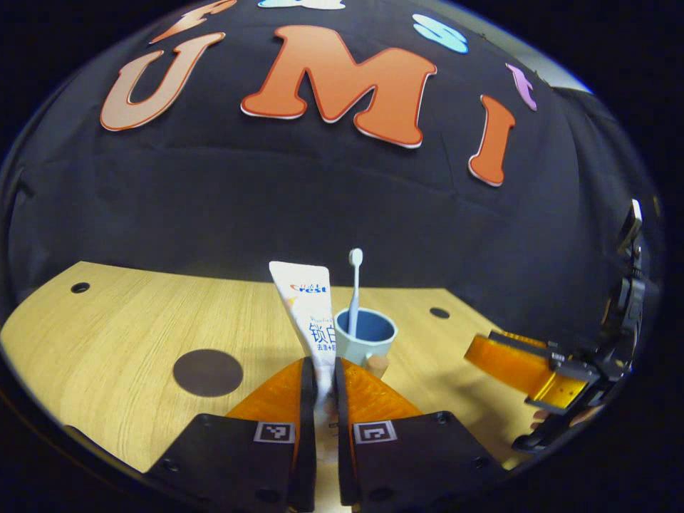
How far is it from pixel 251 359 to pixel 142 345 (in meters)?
0.180

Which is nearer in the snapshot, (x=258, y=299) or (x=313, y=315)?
(x=313, y=315)

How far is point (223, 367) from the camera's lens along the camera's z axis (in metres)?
0.255

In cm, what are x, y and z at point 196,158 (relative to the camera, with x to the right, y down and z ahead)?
(-27.6, -21.9, 33.6)

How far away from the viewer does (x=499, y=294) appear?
2.630 ft

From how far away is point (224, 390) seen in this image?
21.7cm

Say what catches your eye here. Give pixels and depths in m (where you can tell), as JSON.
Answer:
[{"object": "cup", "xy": [365, 338]}, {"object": "toothpaste", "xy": [309, 314], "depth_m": 0.138}]

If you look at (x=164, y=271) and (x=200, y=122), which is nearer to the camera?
(x=200, y=122)

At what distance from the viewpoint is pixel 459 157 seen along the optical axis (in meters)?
0.480

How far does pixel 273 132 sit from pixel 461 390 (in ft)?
2.075

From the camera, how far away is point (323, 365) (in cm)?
12.0

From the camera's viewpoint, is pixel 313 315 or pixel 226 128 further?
pixel 226 128

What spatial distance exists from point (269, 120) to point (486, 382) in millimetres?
707

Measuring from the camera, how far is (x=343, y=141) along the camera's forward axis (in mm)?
403

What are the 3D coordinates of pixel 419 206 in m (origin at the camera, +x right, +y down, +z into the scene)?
(0.188, -0.137, 0.517)

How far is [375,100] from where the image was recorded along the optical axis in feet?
1.194

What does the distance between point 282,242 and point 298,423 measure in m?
0.450

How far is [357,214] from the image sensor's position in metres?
0.498
